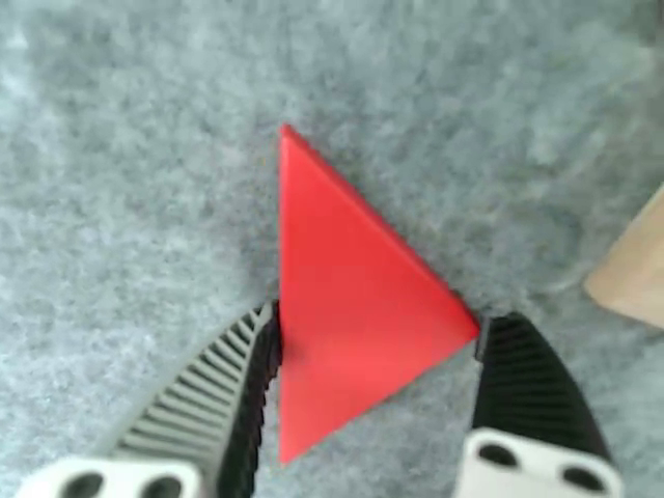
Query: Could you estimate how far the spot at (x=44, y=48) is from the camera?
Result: 8.8 cm.
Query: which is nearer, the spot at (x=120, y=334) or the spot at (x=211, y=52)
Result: The spot at (x=211, y=52).
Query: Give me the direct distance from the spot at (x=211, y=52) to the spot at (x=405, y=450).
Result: 12.7 cm.
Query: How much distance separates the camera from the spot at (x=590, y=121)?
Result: 9.3 cm.
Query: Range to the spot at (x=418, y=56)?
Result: 8.7 cm.
